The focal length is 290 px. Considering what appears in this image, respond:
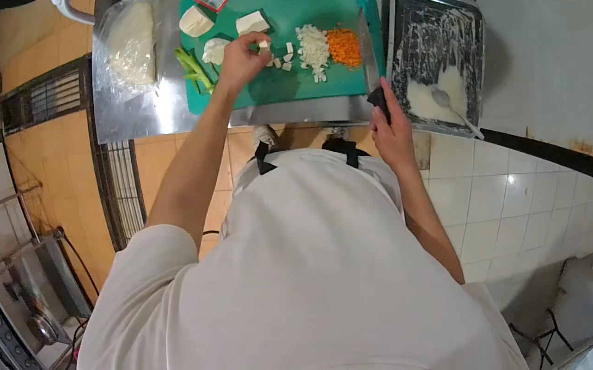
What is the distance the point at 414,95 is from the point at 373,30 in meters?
0.18

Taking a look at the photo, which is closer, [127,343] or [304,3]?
[127,343]

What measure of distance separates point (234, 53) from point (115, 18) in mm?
394

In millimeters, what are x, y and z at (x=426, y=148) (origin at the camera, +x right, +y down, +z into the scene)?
(733, -207, 1482)

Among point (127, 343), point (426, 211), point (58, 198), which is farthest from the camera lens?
point (58, 198)

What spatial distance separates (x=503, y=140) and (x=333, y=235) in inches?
32.79

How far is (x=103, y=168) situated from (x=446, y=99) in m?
1.91

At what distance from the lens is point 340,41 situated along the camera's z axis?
0.55 metres

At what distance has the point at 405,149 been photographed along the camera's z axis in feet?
1.48

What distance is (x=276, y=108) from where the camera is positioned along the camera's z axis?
1374mm

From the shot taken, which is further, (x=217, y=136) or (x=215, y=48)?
(x=215, y=48)

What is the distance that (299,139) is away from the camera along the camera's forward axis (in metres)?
1.50

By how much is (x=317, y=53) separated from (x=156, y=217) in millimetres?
446

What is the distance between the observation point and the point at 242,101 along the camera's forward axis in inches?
23.75

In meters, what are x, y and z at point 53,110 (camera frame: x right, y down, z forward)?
(-1.887, -0.584, 1.552)

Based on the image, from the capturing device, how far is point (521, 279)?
1781 millimetres

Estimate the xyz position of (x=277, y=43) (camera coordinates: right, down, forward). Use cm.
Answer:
(-4.0, -30.9, 56.5)

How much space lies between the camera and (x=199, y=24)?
50.5cm

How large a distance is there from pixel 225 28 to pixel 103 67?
1.053 ft

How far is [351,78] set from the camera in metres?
0.59

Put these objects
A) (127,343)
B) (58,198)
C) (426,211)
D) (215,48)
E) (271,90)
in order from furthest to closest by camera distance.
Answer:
(58,198) > (271,90) > (215,48) > (426,211) > (127,343)

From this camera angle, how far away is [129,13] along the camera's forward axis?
1.725ft

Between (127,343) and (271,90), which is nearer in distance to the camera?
(127,343)
